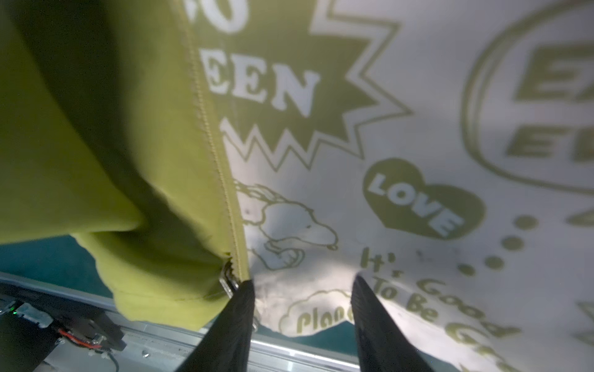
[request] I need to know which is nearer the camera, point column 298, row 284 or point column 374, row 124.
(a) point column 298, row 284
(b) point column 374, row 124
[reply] b
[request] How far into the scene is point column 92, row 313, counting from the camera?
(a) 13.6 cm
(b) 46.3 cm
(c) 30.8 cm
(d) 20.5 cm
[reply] d
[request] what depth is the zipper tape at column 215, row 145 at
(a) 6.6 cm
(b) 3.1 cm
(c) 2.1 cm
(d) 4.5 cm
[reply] a
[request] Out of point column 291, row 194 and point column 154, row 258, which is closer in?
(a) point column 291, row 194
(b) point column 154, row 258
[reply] a
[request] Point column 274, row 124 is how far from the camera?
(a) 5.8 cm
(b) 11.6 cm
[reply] a
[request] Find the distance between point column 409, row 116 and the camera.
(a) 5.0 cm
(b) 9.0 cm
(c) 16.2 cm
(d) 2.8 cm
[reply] a
